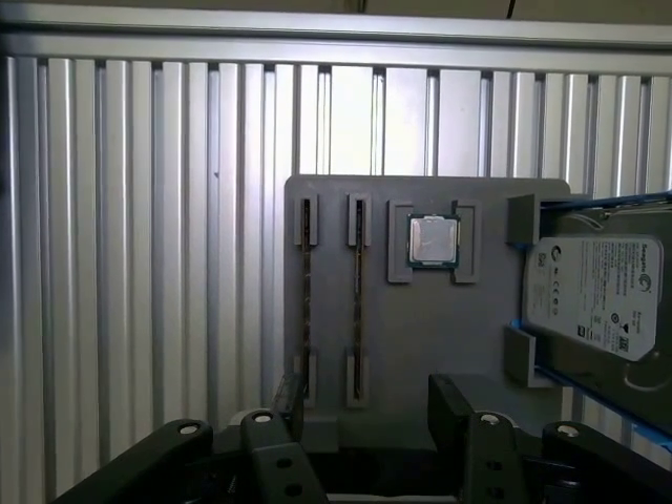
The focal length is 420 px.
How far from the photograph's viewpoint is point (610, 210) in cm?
20.9

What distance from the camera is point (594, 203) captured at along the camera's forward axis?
0.734 ft

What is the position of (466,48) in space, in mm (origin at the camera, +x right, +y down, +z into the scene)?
(94, -150, 297)

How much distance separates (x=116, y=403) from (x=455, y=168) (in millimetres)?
301

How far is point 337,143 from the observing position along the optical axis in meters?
0.298

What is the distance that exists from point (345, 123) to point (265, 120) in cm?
5.8

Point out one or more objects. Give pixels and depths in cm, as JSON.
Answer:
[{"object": "table", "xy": [127, 264], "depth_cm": 29.7}, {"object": "processor chip", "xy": [431, 239], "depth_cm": 28.4}, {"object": "silver hard drive", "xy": [599, 295], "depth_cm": 21.6}, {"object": "grey tray", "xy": [420, 348], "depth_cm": 29.9}]

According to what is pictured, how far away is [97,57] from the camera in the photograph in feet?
0.953

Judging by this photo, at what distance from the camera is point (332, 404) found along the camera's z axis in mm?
299

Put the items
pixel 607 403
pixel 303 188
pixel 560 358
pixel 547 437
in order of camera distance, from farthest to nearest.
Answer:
pixel 303 188
pixel 560 358
pixel 607 403
pixel 547 437

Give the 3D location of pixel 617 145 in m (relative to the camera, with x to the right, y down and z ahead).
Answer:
(0.208, -0.082, 0.304)

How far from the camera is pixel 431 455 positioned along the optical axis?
276 mm

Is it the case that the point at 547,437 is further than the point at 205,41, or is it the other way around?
the point at 205,41

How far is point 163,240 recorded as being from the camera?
298mm

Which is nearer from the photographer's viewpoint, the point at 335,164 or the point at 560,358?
the point at 560,358

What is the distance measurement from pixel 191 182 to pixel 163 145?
0.108 feet

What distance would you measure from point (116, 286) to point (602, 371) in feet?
1.022

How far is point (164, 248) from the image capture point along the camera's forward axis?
29.8 centimetres
